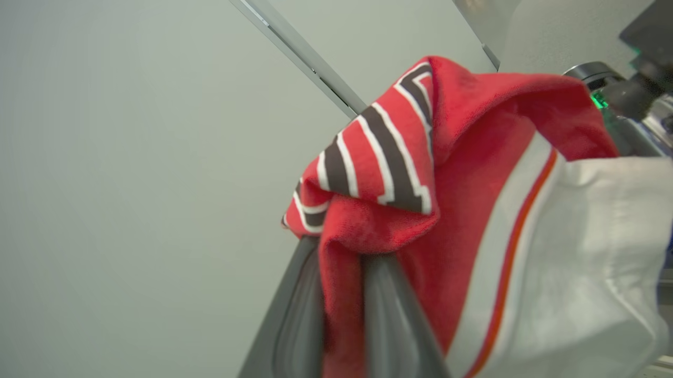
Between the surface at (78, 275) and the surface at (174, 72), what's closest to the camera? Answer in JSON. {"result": "surface at (78, 275)"}
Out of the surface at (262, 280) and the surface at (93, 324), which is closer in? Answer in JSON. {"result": "surface at (93, 324)"}
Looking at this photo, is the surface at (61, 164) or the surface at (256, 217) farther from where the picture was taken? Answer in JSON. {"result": "surface at (256, 217)"}
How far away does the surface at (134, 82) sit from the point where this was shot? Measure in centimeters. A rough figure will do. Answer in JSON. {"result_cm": 40}
